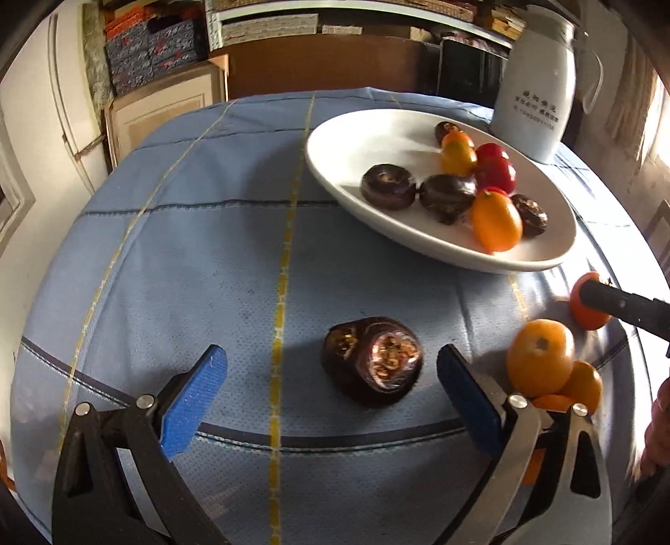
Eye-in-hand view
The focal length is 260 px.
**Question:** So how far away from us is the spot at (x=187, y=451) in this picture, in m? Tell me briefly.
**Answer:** The spot at (x=187, y=451) sits 0.090 meters from the camera.

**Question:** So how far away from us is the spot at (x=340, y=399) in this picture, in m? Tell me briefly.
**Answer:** The spot at (x=340, y=399) sits 0.112 meters from the camera.

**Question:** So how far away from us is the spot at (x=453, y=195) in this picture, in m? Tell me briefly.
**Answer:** The spot at (x=453, y=195) sits 0.146 meters from the camera.

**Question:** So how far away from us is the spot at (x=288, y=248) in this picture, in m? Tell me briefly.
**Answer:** The spot at (x=288, y=248) sits 0.167 meters from the camera.

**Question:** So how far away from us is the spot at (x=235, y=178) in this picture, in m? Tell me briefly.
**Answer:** The spot at (x=235, y=178) sits 0.221 meters from the camera.

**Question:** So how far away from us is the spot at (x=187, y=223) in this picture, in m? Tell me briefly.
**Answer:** The spot at (x=187, y=223) sits 0.184 meters from the camera.

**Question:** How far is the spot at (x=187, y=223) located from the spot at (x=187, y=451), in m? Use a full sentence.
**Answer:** The segment joining the spot at (x=187, y=223) and the spot at (x=187, y=451) has a length of 0.166 meters.

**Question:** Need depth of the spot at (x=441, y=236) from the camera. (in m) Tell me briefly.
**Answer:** The depth of the spot at (x=441, y=236) is 0.162 meters.

